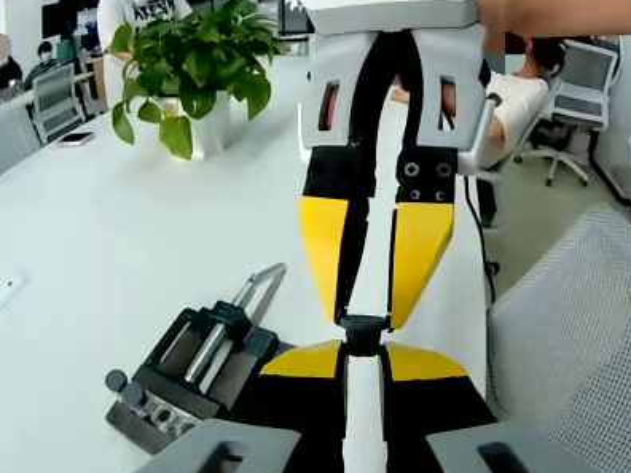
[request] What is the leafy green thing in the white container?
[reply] It is a potted plant.
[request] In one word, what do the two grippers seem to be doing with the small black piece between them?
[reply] Handover
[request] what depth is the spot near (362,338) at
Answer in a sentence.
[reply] The z-distance from the camera to the spot near (362,338) is 12.5 cm.
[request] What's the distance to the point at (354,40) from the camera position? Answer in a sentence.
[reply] Relative to the camera, the point at (354,40) sits at a depth of 14.1 cm.
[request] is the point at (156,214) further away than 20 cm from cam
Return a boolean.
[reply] true
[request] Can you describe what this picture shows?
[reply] Two grippers with yellow and black fingers meet around a small black piece above a white table with a metal vise and a potted plant, with people and chairs in the background.
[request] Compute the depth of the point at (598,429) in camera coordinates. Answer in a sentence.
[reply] The camera's distance to the point at (598,429) comes out to 14.0 cm.
